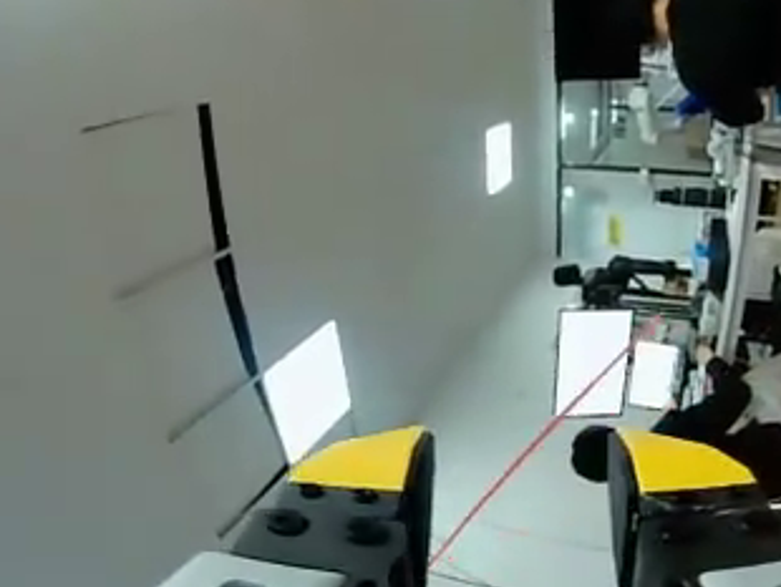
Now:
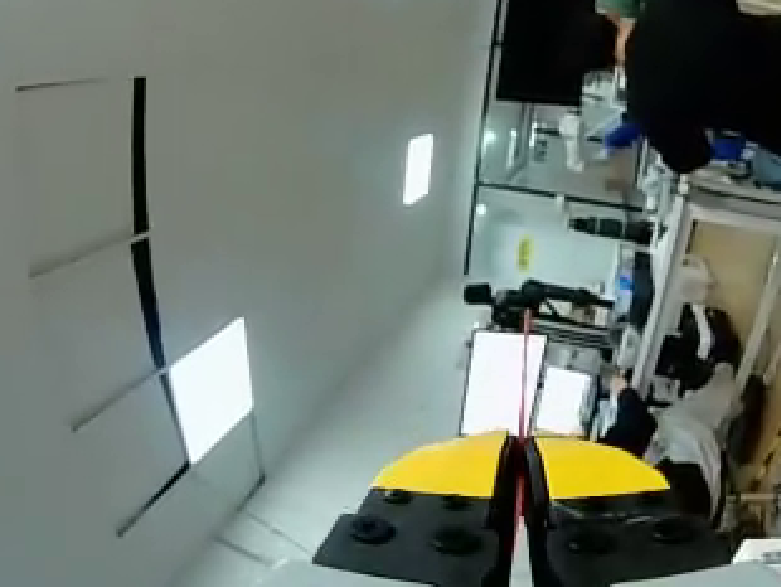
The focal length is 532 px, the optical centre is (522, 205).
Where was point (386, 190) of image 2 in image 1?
[466, 183]
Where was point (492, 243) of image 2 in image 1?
[583, 223]
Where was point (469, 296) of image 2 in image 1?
[559, 278]
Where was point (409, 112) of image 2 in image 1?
[480, 104]
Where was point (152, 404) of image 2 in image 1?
[248, 410]
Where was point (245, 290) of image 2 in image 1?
[334, 294]
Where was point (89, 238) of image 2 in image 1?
[173, 257]
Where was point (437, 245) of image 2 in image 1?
[527, 231]
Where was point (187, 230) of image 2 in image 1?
[270, 243]
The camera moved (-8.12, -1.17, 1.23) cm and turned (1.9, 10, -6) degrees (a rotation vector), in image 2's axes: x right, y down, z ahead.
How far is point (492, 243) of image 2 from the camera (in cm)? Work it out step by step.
In image 1: (583, 223)
Lens distortion: small
Corrected for the turn = (583, 223) rotated by (-1.9, -10, 6) degrees = (487, 242)
Shift in x = 487 − 492 = -5 px, too small to triangulate
Estimated depth ≈ 608.9 cm
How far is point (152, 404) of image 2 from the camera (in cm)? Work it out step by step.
In image 1: (248, 410)
Lens distortion: too large to triangulate
Estimated depth ≈ 175.2 cm
